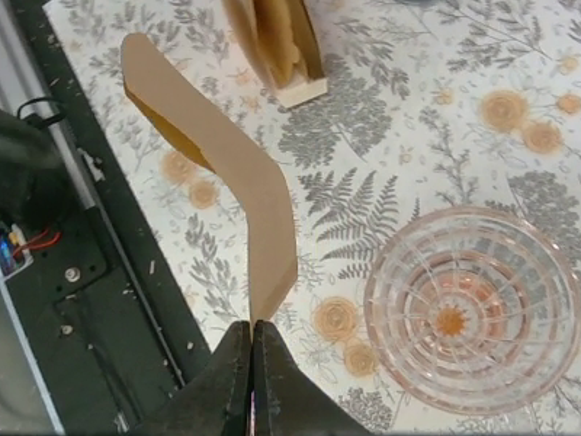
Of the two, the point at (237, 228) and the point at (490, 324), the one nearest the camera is the point at (490, 324).
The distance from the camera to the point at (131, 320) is 0.532 m.
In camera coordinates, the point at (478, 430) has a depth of 0.461 m.
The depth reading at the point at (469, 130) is 0.525 m.
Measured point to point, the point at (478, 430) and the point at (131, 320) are 0.323 m apart.
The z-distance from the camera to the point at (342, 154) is 0.539 m.
